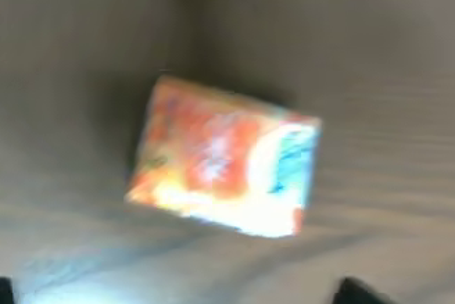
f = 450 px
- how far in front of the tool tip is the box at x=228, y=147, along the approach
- 3.5 inches
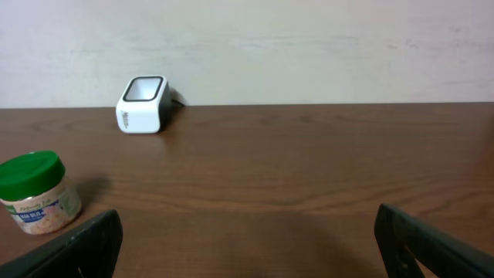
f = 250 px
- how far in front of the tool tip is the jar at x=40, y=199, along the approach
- 5.9 inches
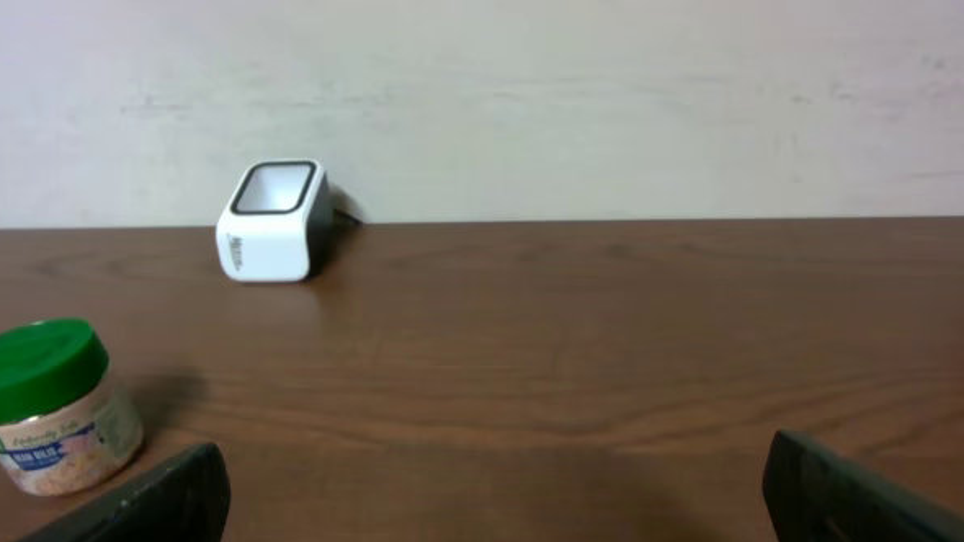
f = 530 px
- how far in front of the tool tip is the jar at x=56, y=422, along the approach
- 5.9 inches
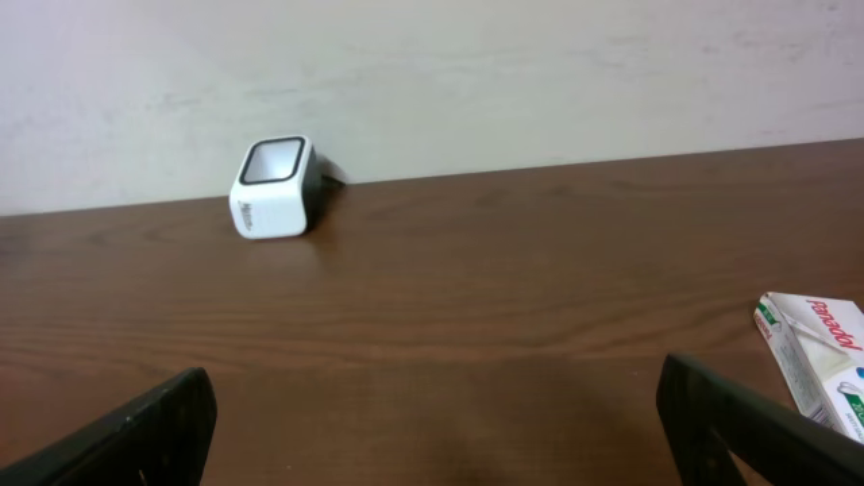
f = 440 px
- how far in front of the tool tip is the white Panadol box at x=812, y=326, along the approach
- 5.9 inches
